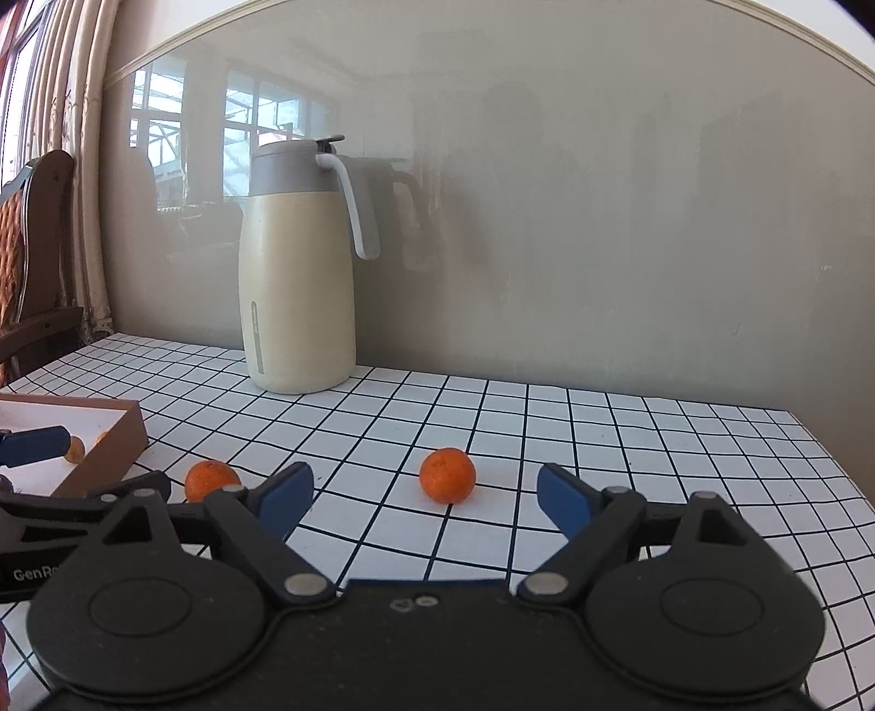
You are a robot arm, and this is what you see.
Which has the larger depth value, the small orange at <448, 477> or the cream thermos jug?
the cream thermos jug
the small orange at <448, 477> how wide
[cm]
3.9 cm
